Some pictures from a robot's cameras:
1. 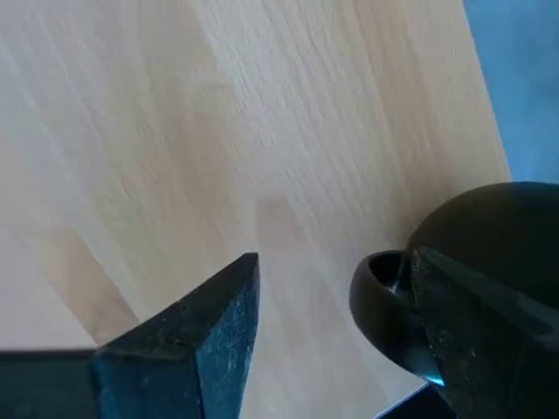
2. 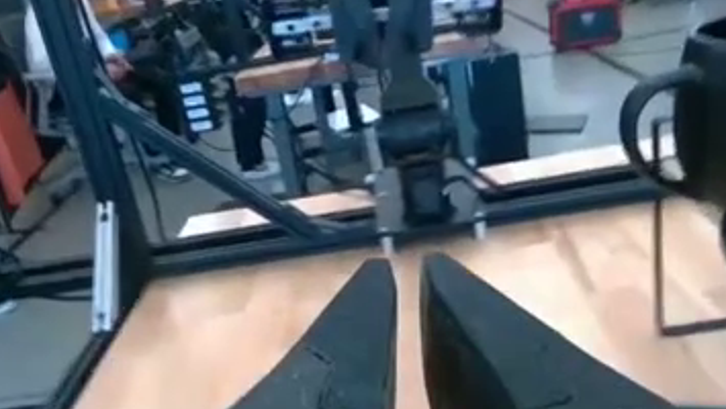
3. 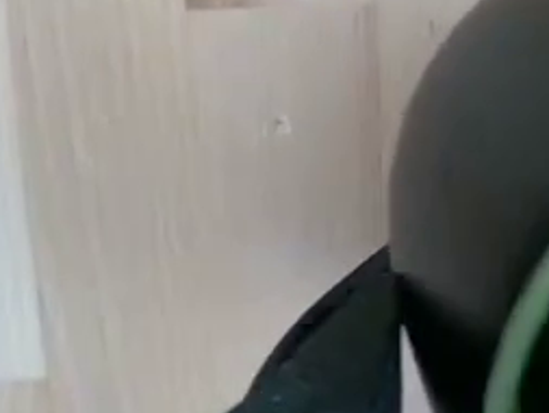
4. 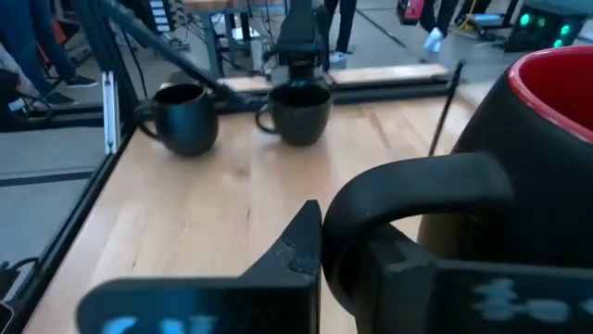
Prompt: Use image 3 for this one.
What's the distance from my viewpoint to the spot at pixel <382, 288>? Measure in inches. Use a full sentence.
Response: Relative to the camera, the spot at pixel <382, 288> sits at a depth of 3.9 inches.

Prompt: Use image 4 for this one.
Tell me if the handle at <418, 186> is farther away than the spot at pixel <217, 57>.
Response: No.

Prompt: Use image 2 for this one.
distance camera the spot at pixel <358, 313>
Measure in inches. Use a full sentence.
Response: Relative to the camera, the spot at pixel <358, 313> sits at a depth of 3.3 inches.

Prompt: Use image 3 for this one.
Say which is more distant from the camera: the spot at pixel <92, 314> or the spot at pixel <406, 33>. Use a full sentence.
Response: Comparing the spot at pixel <406, 33> and the spot at pixel <92, 314>, the more distant object is the spot at pixel <92, 314>.

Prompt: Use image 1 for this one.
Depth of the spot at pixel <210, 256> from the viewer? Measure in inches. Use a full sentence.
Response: The distance from the camera to the spot at pixel <210, 256> is 6.6 inches.

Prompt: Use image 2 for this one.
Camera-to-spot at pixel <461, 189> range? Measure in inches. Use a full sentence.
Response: From the lens, the spot at pixel <461, 189> is about 32.2 inches away.

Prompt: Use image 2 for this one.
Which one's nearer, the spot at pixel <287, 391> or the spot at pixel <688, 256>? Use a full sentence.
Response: Looking at the spot at pixel <287, 391> and the spot at pixel <688, 256>, what sits nearer the lens is the spot at pixel <287, 391>.

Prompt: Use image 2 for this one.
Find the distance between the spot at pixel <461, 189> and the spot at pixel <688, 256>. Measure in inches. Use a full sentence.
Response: A straight line from the spot at pixel <461, 189> to the spot at pixel <688, 256> would be 10.4 inches long.

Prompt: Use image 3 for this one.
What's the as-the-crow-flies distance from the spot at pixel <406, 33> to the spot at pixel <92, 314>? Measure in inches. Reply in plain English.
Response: Straight-line distance, the spot at pixel <406, 33> to the spot at pixel <92, 314>: 4.4 inches.

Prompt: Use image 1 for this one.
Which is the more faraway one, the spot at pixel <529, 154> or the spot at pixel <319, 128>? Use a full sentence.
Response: Between the spot at pixel <529, 154> and the spot at pixel <319, 128>, the more distant from the lens is the spot at pixel <529, 154>.

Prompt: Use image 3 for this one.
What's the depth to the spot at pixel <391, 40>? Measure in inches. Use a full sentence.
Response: The scene depth at the spot at pixel <391, 40> is 6.8 inches.

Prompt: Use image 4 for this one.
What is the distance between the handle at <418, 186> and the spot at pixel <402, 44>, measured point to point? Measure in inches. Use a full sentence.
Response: A straight line from the handle at <418, 186> to the spot at pixel <402, 44> would be 142.3 inches long.

